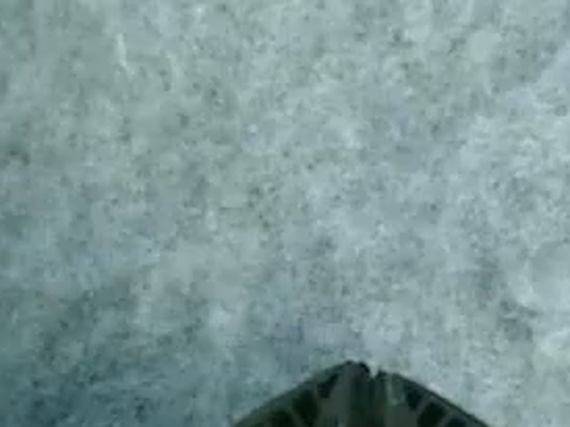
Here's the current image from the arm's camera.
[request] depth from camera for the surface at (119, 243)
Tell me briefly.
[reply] Close to 5.8 inches.
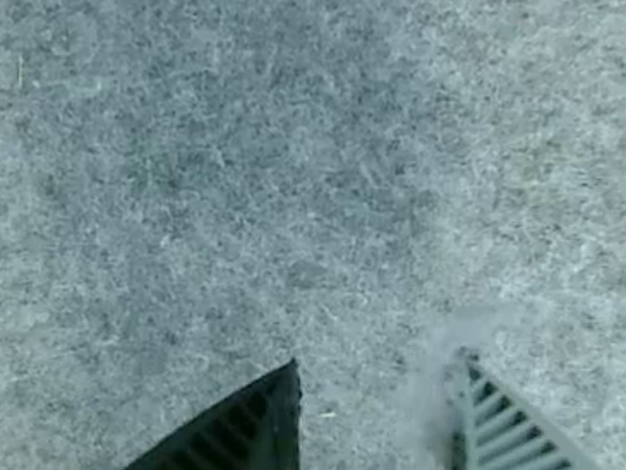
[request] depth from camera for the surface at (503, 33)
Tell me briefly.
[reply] Close to 6.3 inches.
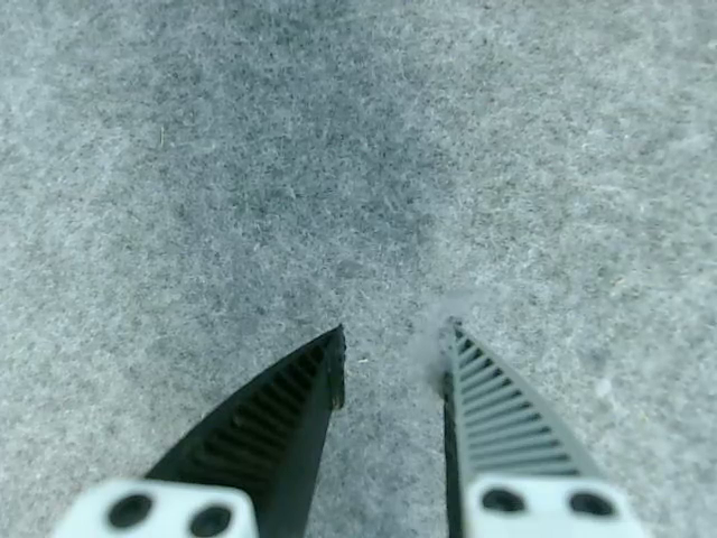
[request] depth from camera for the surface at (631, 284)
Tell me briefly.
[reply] Close to 6.1 inches.
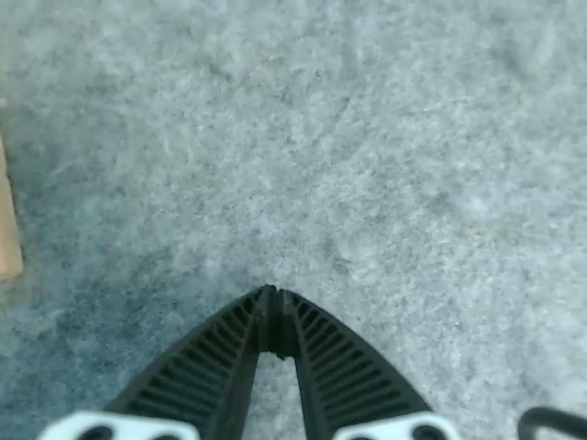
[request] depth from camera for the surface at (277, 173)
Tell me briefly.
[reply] Close to 5.6 inches.
